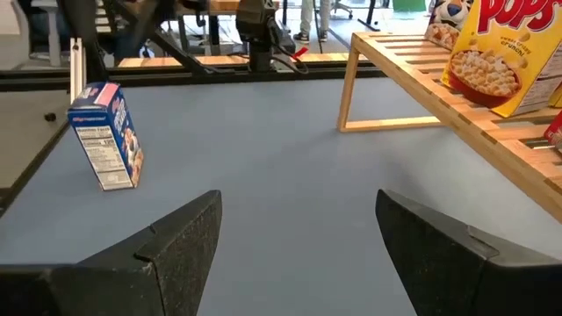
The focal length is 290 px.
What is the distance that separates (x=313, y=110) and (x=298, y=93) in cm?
8.4

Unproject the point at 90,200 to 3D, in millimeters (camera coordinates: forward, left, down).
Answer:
(367, 245, 59)

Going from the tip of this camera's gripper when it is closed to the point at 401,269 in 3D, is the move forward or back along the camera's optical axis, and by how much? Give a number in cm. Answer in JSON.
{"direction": "back", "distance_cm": 2.0}

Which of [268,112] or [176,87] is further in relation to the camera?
[176,87]

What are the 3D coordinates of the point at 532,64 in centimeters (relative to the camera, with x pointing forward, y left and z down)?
(20.5, -18.4, -6.6)

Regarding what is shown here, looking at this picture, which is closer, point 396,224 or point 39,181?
point 396,224

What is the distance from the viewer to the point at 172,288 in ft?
0.22

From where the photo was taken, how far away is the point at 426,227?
0.250 ft

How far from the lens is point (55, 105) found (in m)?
0.56

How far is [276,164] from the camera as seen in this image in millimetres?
438

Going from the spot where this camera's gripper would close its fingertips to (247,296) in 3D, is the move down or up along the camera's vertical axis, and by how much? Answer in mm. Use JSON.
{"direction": "down", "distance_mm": 120}

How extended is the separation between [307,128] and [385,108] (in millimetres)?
193

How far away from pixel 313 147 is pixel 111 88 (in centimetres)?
30.2

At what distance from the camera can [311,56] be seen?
76.7 cm

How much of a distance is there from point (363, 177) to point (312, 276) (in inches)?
7.06

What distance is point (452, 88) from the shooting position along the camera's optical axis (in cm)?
26.7

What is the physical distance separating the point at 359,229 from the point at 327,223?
40 mm

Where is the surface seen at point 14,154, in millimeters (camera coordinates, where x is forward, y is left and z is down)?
(435, 408, -2)

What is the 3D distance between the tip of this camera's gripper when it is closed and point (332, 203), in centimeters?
28.0

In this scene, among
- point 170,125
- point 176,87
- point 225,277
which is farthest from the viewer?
point 176,87

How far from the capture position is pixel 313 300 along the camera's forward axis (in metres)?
0.28

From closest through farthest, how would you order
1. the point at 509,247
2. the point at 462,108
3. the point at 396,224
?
the point at 509,247, the point at 396,224, the point at 462,108

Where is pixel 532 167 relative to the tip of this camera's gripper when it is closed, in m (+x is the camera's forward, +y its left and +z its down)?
(0.072, -0.153, -0.011)

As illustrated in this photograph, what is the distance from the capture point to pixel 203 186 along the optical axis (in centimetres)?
39.6

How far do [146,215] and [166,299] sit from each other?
0.32 metres

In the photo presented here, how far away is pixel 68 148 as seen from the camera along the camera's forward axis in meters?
0.45

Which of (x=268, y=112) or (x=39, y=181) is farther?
(x=268, y=112)
